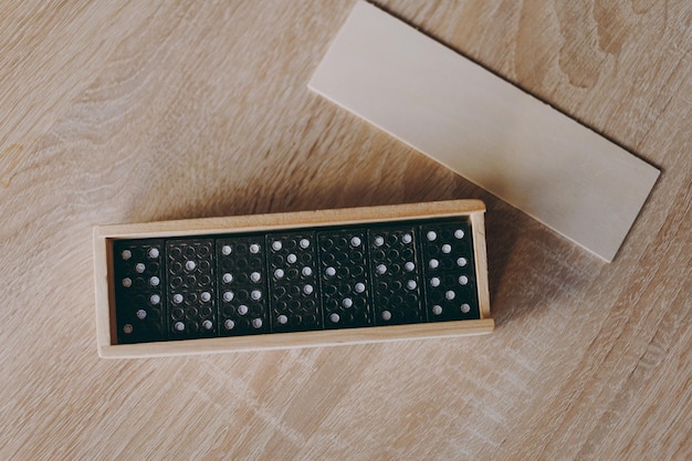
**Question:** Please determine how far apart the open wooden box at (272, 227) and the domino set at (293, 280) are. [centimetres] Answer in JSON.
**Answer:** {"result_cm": 2.2}

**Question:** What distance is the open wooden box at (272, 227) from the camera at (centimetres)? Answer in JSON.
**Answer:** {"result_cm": 38.0}

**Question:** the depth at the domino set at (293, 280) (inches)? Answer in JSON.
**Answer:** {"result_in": 15.1}

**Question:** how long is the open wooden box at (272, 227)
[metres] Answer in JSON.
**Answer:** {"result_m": 0.149}

